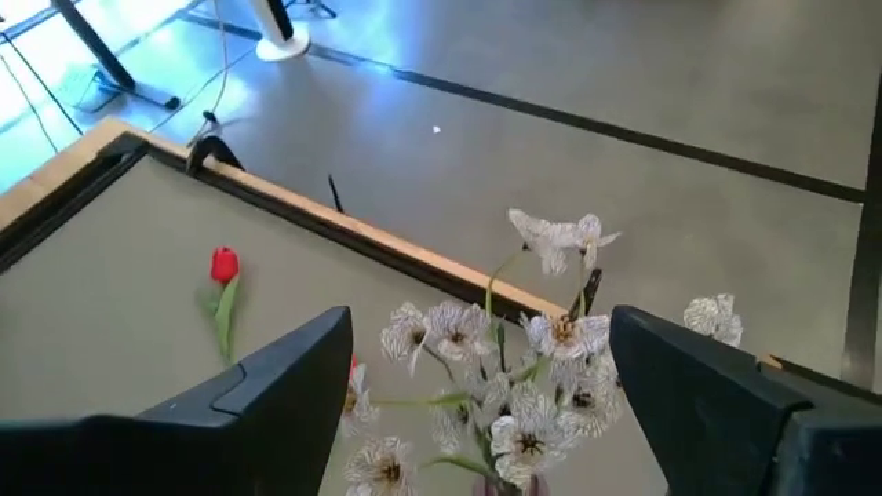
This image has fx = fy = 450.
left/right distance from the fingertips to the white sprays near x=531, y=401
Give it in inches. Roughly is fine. 1 in right.
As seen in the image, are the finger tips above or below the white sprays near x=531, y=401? Above.
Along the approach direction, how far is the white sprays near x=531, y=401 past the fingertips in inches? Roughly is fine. 2 in.
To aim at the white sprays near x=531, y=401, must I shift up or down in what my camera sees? Down.
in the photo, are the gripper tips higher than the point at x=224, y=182 No.
